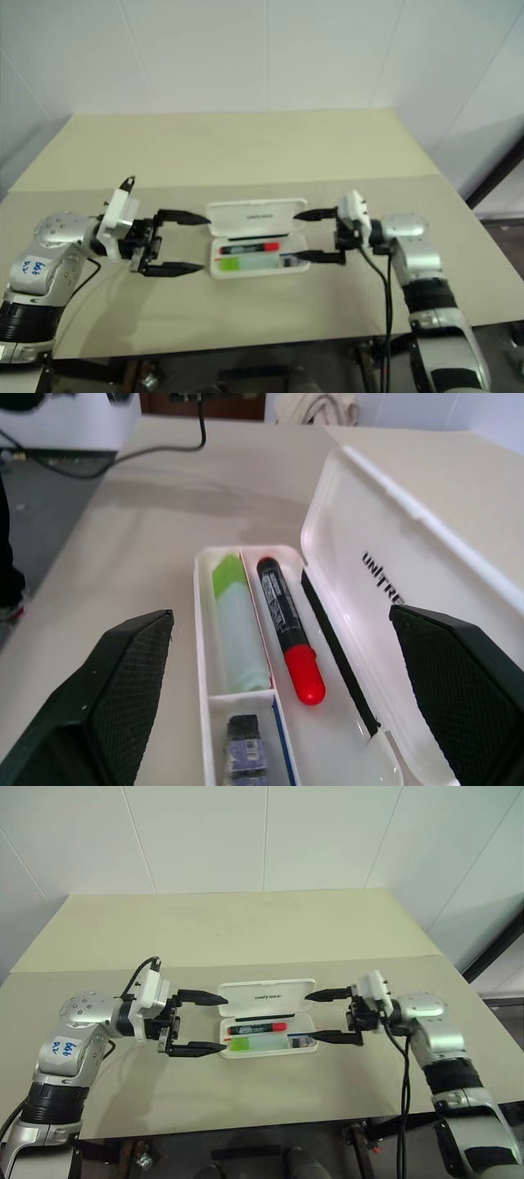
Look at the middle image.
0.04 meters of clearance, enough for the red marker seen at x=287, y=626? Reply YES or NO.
YES
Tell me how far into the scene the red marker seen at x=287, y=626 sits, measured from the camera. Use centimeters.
20.9 centimeters
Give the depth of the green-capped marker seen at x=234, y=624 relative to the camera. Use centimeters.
20.9 centimeters
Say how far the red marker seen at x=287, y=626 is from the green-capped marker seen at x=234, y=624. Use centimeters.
3.4 centimeters
